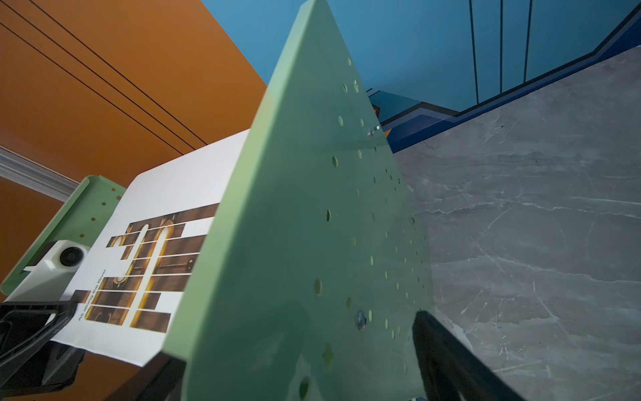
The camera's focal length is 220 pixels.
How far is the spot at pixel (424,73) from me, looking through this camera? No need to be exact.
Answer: 40 cm
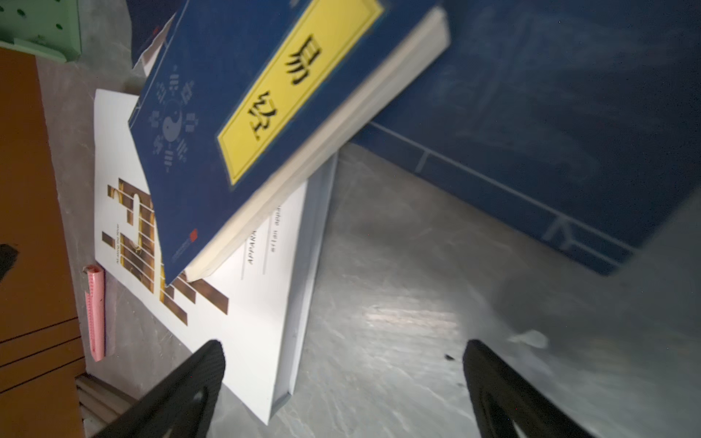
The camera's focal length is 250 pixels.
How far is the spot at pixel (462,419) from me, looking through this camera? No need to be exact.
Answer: 12 cm
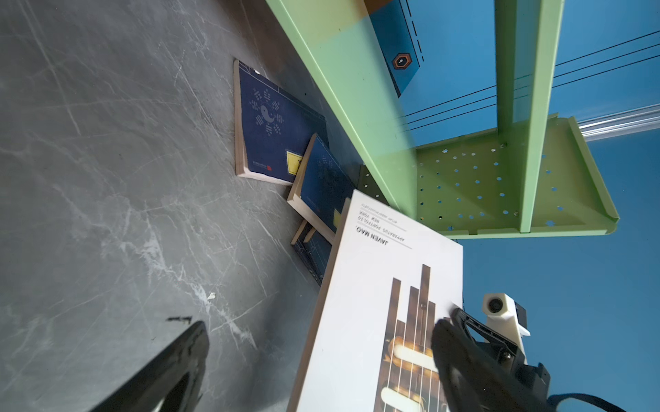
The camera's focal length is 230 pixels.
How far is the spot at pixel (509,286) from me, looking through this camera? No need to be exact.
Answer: 69 cm
